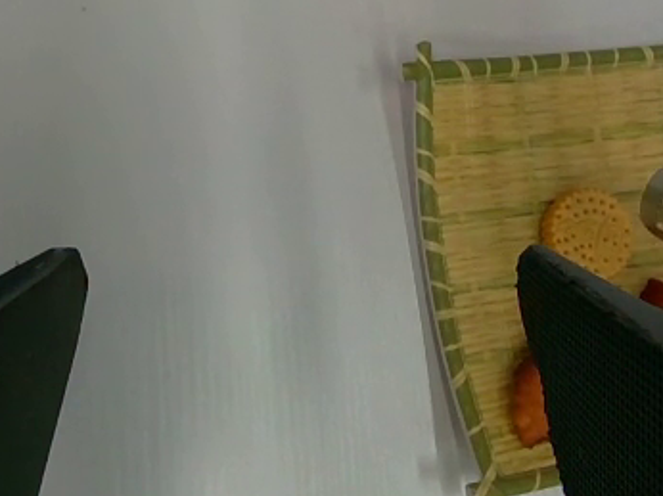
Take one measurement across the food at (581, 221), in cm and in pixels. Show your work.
Physical span ~ 4.6 cm
Edge pixels: (553, 205), (630, 250)
Span in the image = sqrt((630 - 553)**2 + (250 - 205)**2) = 89 px
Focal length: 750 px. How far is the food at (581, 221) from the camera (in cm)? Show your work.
Depth = focal length * physical span / span in the image = 750 * 4.6 / 89 = 38.8 cm
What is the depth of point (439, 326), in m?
0.355
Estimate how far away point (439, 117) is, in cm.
37.0
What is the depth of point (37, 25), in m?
0.361
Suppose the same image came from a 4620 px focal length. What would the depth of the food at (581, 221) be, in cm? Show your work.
Depth = focal length * physical span / span in the image = 4620 * 4.6 / 89 = 238.8 cm
